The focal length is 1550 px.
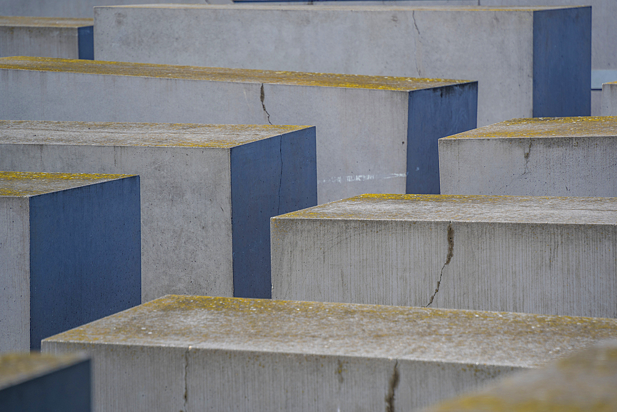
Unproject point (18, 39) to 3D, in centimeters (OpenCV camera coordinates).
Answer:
(-351, -201, 1872)

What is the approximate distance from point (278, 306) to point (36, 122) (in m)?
5.97

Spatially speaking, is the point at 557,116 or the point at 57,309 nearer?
the point at 57,309

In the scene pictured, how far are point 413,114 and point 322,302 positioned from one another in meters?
5.71

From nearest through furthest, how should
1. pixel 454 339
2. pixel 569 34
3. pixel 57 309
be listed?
pixel 454 339 → pixel 57 309 → pixel 569 34

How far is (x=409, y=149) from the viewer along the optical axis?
423 inches

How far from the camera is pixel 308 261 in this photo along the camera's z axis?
6.43 metres

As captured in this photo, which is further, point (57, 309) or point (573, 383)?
point (57, 309)

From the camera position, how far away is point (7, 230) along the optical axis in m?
6.39

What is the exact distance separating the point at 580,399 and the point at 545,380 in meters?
0.21

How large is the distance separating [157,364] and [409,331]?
0.74 m

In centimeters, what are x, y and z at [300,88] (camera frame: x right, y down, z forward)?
(-6, -85, 1123)

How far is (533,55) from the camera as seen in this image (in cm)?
1279

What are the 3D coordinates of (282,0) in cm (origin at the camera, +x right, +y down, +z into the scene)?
(-33, -262, 1978)

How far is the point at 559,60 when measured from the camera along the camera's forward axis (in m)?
13.6

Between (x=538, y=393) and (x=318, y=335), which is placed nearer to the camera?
(x=538, y=393)

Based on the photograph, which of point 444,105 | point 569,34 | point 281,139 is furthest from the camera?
point 569,34

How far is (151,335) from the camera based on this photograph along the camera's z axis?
4.53 m

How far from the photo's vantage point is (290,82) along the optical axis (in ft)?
38.1

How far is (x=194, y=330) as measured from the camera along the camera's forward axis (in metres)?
4.59

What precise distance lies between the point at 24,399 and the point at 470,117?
9.84 meters

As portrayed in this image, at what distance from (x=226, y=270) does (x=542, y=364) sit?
5025mm

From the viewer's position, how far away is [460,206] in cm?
686
